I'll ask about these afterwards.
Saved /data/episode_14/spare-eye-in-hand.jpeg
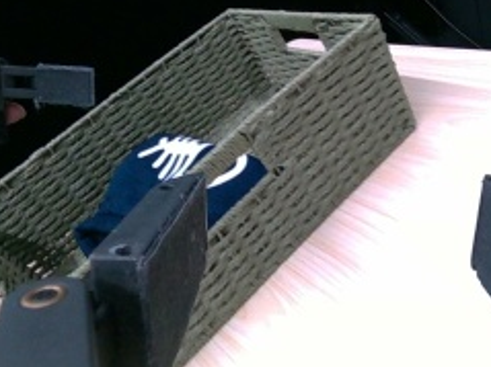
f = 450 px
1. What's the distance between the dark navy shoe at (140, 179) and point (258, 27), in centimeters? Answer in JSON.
{"answer_cm": 22.4}
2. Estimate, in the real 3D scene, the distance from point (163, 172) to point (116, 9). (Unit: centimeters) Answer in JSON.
{"answer_cm": 75.7}
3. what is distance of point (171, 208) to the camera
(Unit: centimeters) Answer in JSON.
{"answer_cm": 7.3}
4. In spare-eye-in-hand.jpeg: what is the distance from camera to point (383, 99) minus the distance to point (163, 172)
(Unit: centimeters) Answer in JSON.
{"answer_cm": -9.7}
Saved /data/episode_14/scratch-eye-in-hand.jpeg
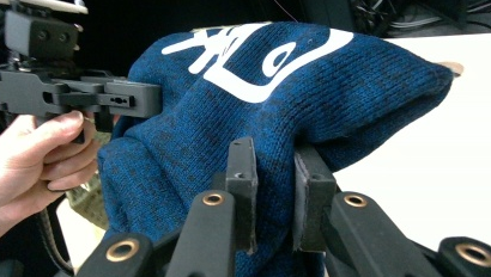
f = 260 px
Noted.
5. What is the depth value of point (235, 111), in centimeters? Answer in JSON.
{"answer_cm": 13.1}
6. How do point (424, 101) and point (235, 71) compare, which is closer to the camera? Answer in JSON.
{"answer": "point (424, 101)"}
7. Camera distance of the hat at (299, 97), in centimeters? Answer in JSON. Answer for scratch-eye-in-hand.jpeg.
{"answer_cm": 8.7}
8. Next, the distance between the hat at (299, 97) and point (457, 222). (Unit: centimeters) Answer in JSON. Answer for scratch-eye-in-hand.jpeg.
{"answer_cm": 22.9}
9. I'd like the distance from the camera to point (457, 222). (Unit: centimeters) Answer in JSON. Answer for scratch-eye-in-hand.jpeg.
{"answer_cm": 22.3}
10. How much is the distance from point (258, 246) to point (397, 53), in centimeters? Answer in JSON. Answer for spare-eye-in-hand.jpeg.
{"answer_cm": 32.1}
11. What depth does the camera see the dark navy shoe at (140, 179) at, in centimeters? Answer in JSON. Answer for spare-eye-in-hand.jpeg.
{"answer_cm": 48.4}
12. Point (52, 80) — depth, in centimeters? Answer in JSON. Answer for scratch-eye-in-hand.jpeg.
{"answer_cm": 18.0}
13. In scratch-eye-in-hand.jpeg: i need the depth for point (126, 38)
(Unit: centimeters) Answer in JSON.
{"answer_cm": 107.6}
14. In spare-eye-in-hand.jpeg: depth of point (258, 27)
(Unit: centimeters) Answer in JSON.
{"answer_cm": 52.8}
